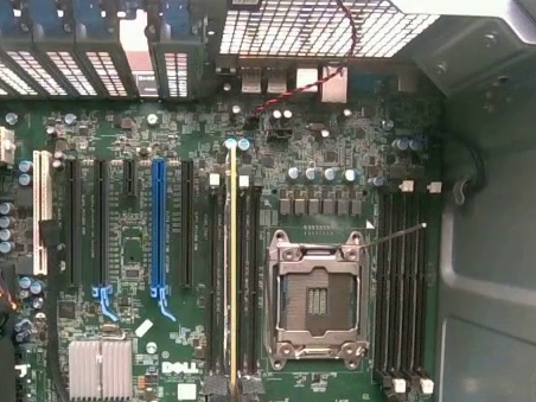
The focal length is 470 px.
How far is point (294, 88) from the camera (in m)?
0.313
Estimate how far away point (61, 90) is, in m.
0.309
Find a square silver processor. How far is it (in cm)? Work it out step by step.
Pixel: (318, 295)
Endpoints: (316, 244), (316, 358)
Span in pixels = 358 - 244 = 114 px
Actual span ≈ 8.3 cm
Distance from the camera = focal length * actual span / span in pixels = 470 * 8.3 / 114 = 34.2 cm
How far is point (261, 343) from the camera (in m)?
0.343
